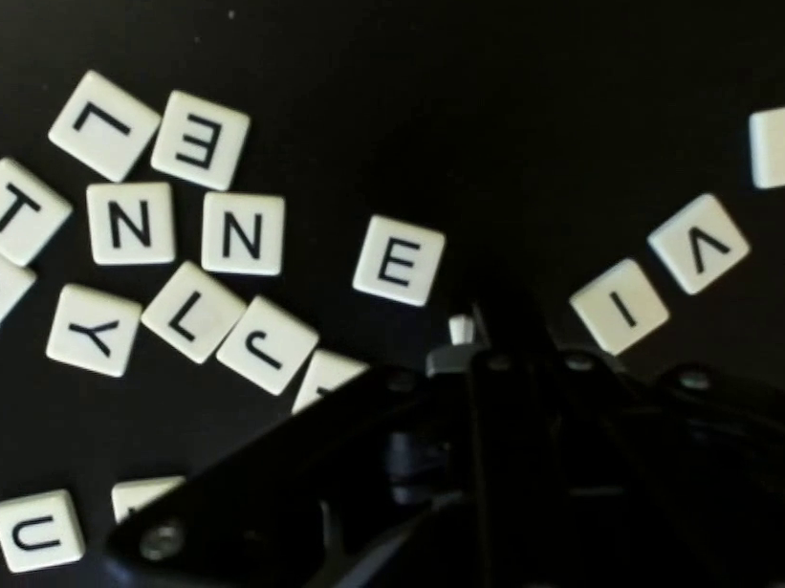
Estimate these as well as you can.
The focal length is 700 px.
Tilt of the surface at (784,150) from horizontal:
1 degree
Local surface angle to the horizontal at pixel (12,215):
2 degrees
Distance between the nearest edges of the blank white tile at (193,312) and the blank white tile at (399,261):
27 millimeters
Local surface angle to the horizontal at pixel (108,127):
0 degrees
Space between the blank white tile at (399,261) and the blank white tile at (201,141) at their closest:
34 millimeters
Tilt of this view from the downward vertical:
16 degrees
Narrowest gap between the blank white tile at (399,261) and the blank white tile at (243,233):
18 millimeters
